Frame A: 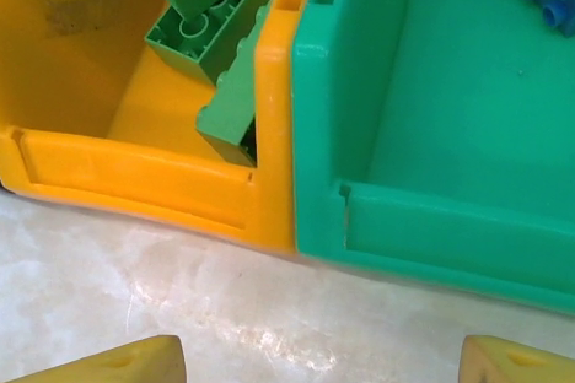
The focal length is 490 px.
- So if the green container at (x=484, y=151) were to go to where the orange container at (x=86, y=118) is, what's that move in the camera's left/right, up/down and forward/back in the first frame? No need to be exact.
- 6in to the left, then 1in up, then 1in forward
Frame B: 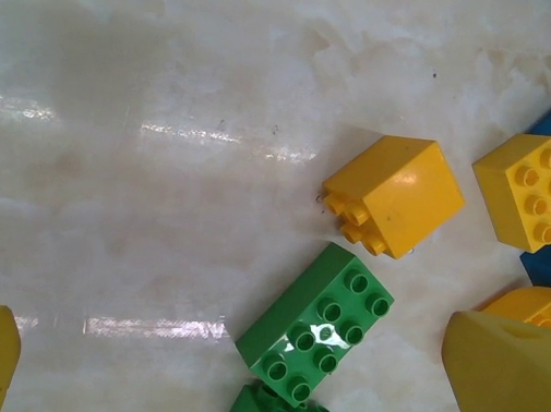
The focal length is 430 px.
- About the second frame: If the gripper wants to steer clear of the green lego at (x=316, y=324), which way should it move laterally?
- left
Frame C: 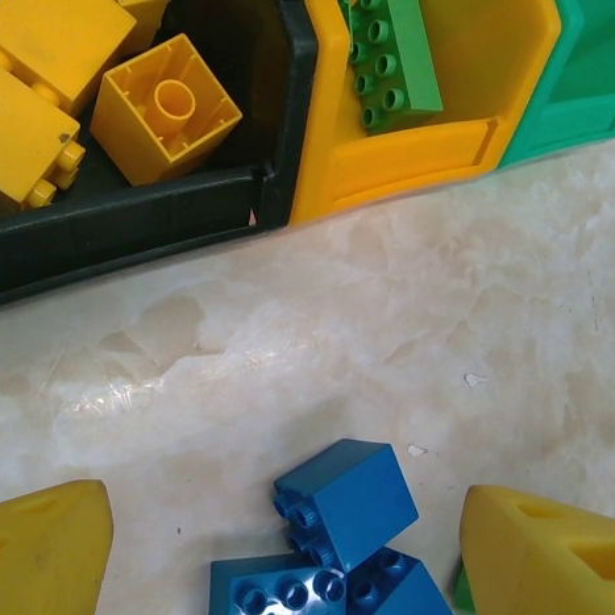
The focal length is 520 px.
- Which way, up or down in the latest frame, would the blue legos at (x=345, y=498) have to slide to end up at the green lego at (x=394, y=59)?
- up
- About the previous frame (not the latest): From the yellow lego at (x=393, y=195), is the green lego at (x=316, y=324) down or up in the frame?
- down
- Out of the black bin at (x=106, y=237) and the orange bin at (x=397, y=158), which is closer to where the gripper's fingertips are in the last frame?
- the black bin
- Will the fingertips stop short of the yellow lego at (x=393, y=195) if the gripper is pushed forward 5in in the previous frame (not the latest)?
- no
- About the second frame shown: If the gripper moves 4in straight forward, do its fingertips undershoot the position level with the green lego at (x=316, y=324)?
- no
